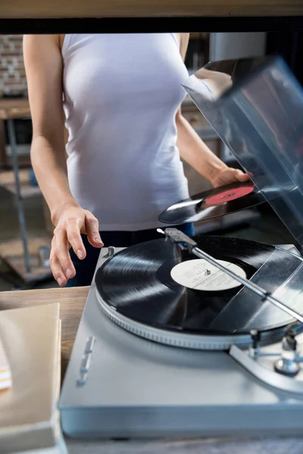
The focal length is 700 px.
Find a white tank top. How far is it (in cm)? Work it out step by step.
Position in the image: (124, 125)
Edges: (118, 35), (129, 230)
Span in pixels = sqrt((129 - 118)**2 + (230 - 35)**2) = 195 px
Actual span ~ 47.3 cm
Depth = focal length * actual span / span in pixels = 700 * 47.3 / 195 = 169.8 cm
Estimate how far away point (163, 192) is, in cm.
176.4
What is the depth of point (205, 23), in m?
1.096
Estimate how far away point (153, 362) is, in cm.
104.7
